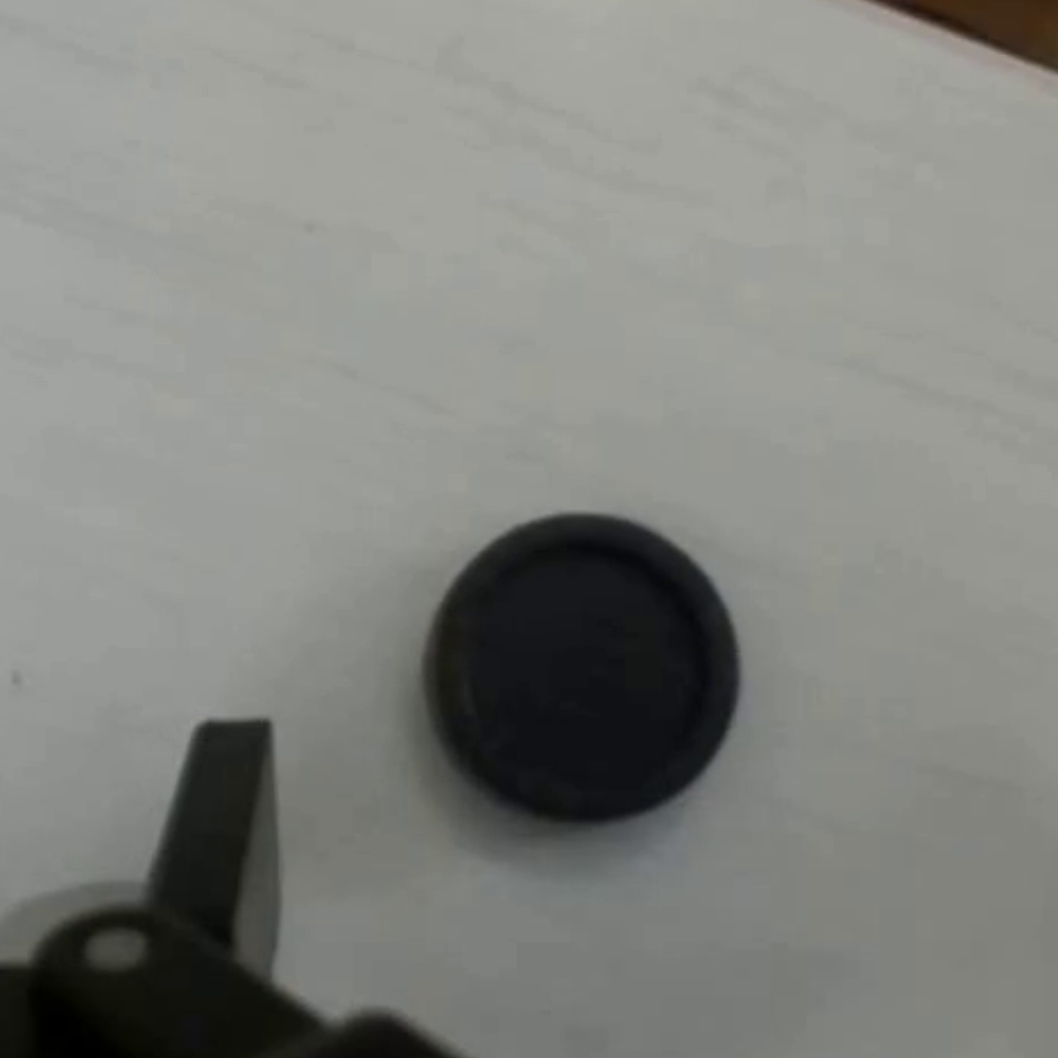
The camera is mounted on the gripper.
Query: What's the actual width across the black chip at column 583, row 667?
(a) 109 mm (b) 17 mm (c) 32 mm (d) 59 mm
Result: c
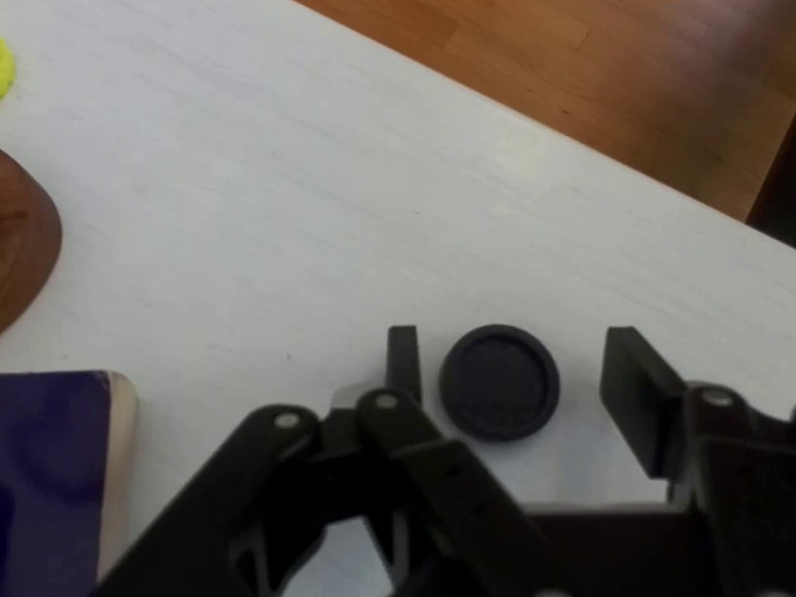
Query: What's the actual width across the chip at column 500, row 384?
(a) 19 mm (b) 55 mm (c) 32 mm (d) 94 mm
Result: c
